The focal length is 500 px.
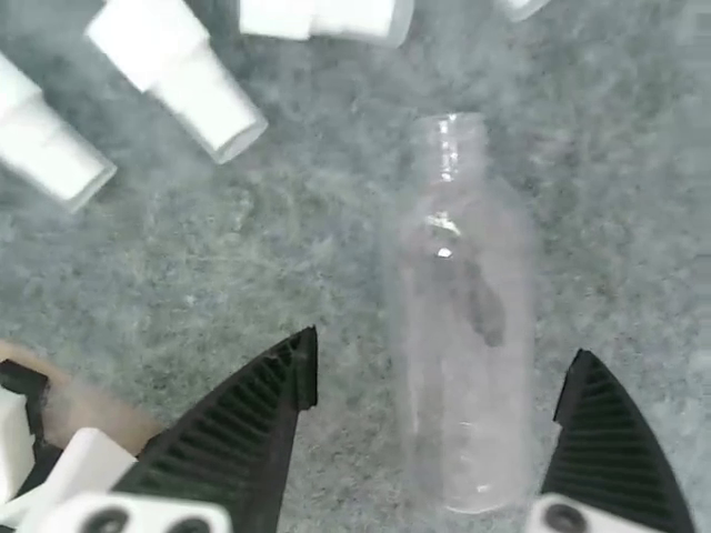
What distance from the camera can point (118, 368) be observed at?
16.2cm

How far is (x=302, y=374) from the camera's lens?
0.118 m

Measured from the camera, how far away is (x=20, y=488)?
164 millimetres

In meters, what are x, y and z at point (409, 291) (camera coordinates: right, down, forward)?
(0.014, 0.008, 0.167)

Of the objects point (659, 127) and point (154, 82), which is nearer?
point (154, 82)

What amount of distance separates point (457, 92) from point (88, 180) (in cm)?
10.7

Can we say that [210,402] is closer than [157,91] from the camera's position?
Yes

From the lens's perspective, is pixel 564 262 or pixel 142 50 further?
pixel 564 262

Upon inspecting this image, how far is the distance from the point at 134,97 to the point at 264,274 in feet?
0.205

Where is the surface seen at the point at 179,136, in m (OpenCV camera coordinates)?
(-0.054, -0.038, 0.144)

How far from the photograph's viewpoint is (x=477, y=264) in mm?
164

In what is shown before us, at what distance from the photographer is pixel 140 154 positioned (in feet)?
0.473

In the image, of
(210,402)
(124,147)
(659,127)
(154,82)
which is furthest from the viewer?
(659,127)

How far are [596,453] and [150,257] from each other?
0.130 m

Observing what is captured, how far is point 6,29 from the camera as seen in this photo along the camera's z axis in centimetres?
13.0

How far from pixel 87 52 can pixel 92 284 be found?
0.066 meters

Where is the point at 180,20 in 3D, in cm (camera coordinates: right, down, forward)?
(-4.4, -5.8, 11.9)

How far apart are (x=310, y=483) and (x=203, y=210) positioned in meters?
0.109

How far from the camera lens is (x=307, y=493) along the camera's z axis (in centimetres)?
19.0

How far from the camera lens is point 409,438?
188mm

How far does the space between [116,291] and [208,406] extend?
0.075 meters

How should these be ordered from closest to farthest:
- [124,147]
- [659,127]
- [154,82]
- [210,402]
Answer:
[210,402]
[154,82]
[124,147]
[659,127]

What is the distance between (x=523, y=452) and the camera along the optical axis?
196 mm
